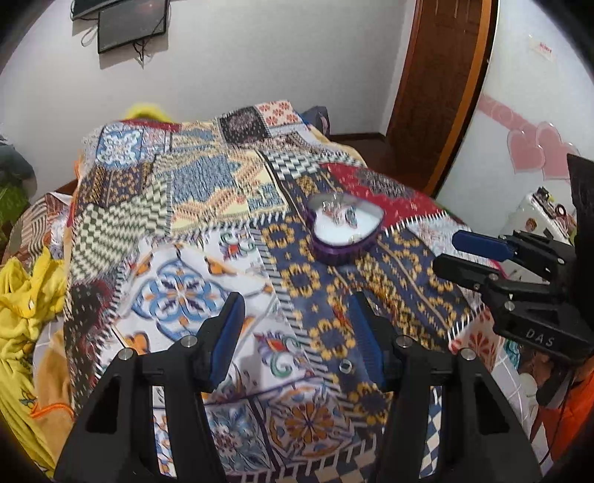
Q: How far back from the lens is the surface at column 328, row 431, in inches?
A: roughly 4.6 inches
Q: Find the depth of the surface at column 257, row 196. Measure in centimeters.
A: roughly 32.7 centimeters
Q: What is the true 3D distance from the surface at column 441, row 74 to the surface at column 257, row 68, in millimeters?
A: roughly 1400 millimeters
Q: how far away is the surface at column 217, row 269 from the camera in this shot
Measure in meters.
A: roughly 0.240 meters
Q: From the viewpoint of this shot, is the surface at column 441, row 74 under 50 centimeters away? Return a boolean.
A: false
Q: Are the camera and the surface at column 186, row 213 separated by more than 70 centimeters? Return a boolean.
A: false
